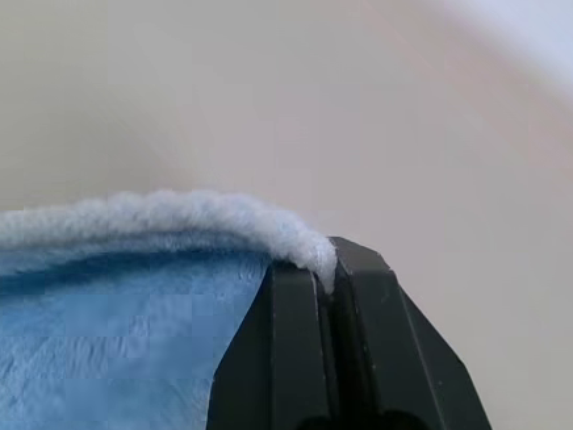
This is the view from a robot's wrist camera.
Judging from the image, how far is the point at (364, 350) from the point at (42, 383)? I need it in centimeters. A rough figure will do. Number only. 7
What's the camera depth reading for the point at (80, 393)? I need it in centimeters. A rough figure will do. Number only. 10
Of the point at (42, 383) and the point at (383, 289), is the latter farther from the camera? no
Is the point at (364, 350) farther from the camera than the point at (26, 316), or is it the other way around? point at (26, 316)
